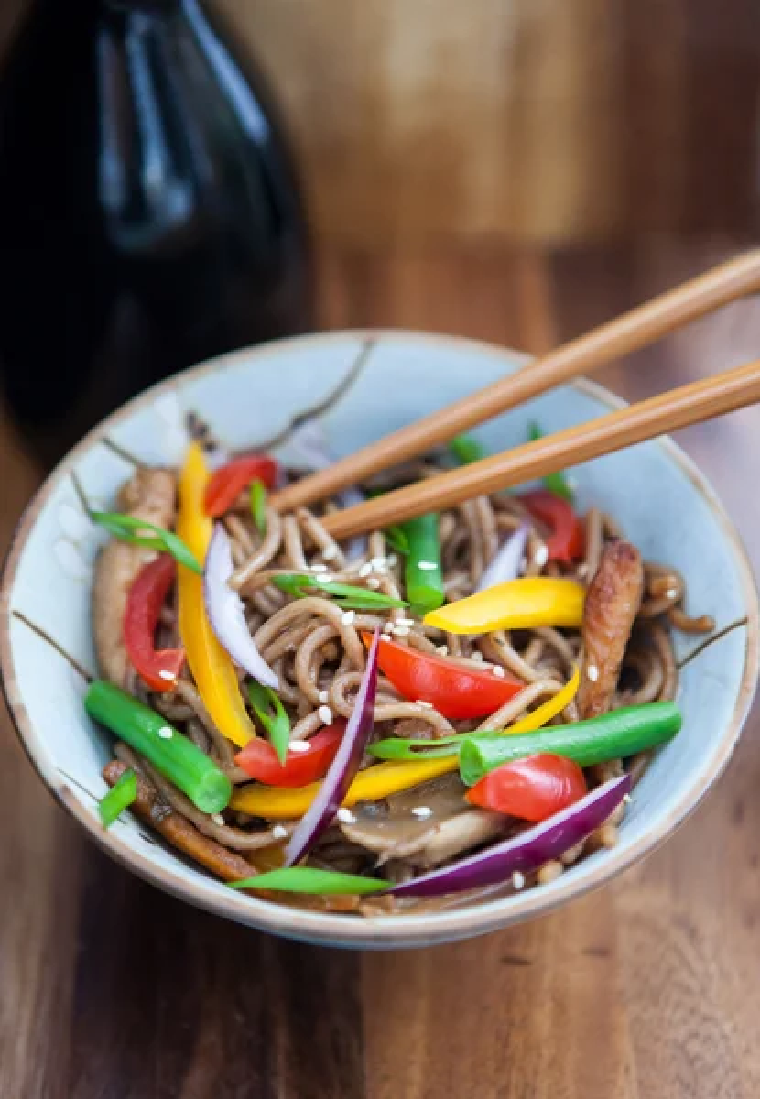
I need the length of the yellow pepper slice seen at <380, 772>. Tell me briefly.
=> Somewhere around 7.5cm.
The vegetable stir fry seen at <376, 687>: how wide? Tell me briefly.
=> About 12.6cm.
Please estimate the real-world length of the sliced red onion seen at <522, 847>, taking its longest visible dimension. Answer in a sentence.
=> It's 5.2cm long.
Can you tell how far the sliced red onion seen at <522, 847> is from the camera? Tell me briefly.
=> Estimated at 35.1cm.
